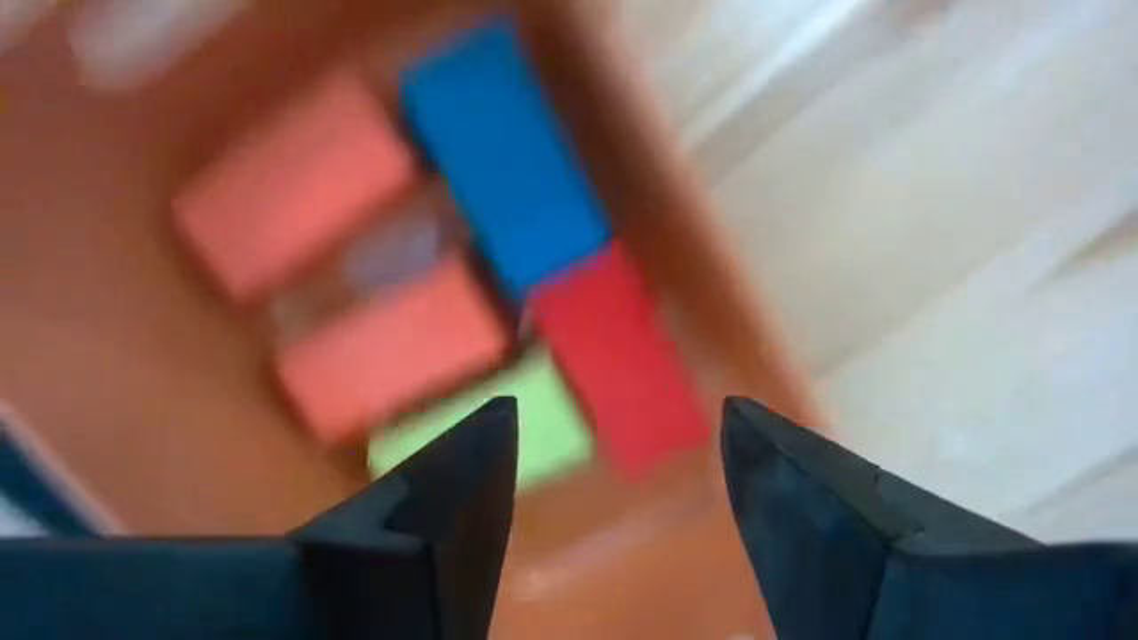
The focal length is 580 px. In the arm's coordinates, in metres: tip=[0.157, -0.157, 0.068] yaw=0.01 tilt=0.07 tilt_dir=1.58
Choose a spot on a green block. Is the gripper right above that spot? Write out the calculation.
Green block: pixel (555, 441)
Going straight down, the gripper lands at: (609, 339)
Gap right in the picture ~ -0.015 m
Gap up in the picture ~ -0.033 m
Picture right, in the arm's axes = (cos(yaw), sin(yaw)) = (cos(0.01), sin(0.01)) = (1.000, 0.010)
Picture up, in the arm's axes = (-sin(yaw), cos(yaw)) = (-0.010, 1.000)
Move = gap right * picture right + gap up * picture up = -0.015 * (1.000, 0.010) + (-0.033) * (-0.010, 1.000) = (-0.015, -0.033) m
Goal = tip + move = (0.157, -0.157) + (-0.015, -0.033) = (0.142, -0.190) m
Distance to move = sqrt((-0.015)**2 + (-0.033)**2) = 0.036 m
Lined up (within 0.02 m)? 0.036 >= 0.02, so no
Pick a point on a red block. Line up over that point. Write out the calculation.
Red block: pixel (594, 308)
Going straight down, the gripper lands at: (609, 339)
Gap right in the picture ~ -0.004 m
Gap up in the picture ~ 0.010 m
Picture right, in the arm's axes = (cos(yaw), sin(yaw)) = (cos(0.01), sin(0.01)) = (1.000, 0.010)
Picture up, in the arm's axes = (-sin(yaw), cos(yaw)) = (-0.010, 1.000)
Move = gap right * picture right + gap up * picture up = -0.004 * (1.000, 0.010) + 0.010 * (-0.010, 1.000) = (-0.004, 0.010) m
Goal = tip + move = (0.157, -0.157) + (-0.004, 0.010) = (0.153, -0.147) m
Distance to move = sqrt((-0.004)**2 + 0.010**2) = 0.011 m
Lined up already (within 0.02 m)? 0.011 < 0.02, so yes
